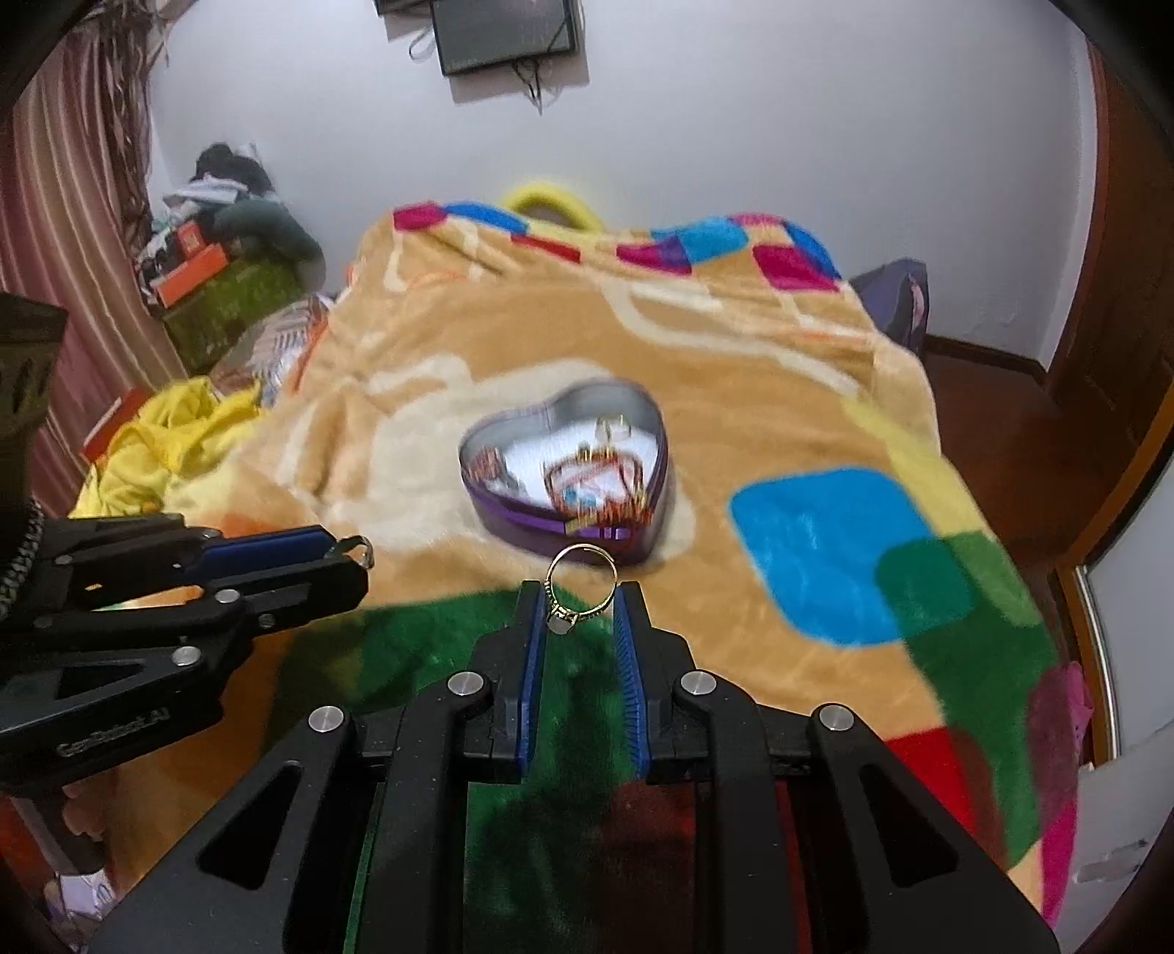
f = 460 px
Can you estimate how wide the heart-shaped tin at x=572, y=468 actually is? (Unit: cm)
Looks like 9.4 centimetres.
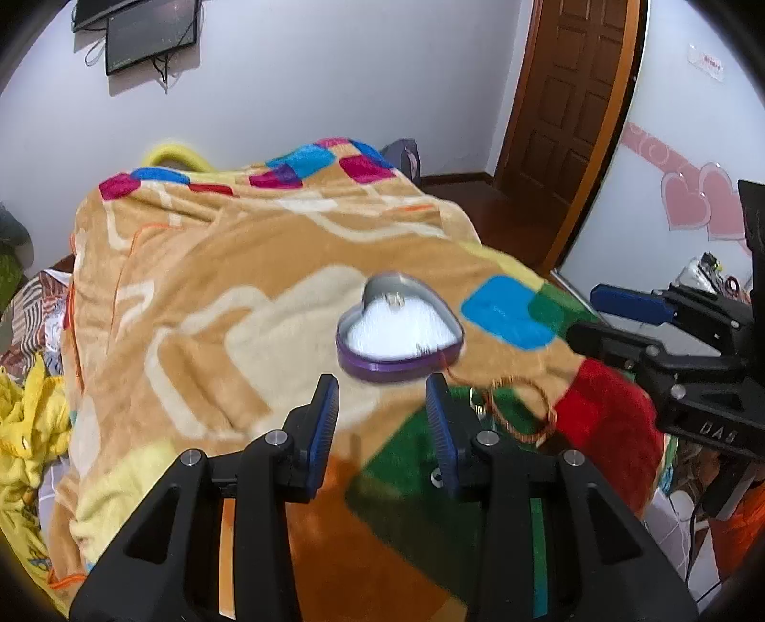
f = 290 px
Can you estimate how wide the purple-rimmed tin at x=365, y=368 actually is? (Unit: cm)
Looks like 8.9 centimetres.
